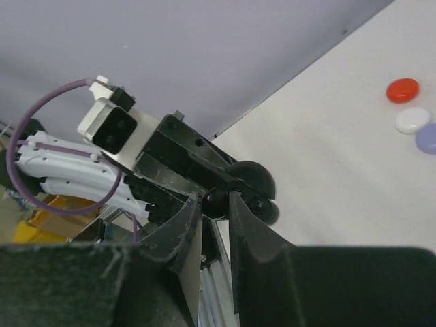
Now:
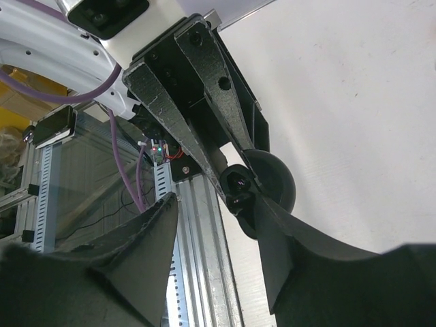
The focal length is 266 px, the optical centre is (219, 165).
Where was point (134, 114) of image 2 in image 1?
[148, 212]
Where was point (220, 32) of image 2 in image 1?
[218, 136]
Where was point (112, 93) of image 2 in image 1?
[128, 199]
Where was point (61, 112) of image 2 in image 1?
[93, 226]
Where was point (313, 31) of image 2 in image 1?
[291, 120]
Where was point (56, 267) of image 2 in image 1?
on the gripper
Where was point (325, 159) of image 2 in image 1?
[326, 222]
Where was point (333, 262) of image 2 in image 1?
on the gripper
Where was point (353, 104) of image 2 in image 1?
[338, 170]
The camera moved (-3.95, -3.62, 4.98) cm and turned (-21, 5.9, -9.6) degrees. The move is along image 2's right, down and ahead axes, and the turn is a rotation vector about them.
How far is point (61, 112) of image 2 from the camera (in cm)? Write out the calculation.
Same point in image 1: (93, 226)
Lens distortion: small
With the camera's turn undone = (93, 226) rotated by (21, -5.9, 9.6) degrees = (57, 103)
Shift in y = 103 - 112 = -9 px, too small to triangulate
Estimated depth ~ 74.7 cm
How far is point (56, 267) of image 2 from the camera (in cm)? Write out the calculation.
Same point in image 1: it moves with the camera, so can't triangulate
Estimated depth ~ 4.2 cm
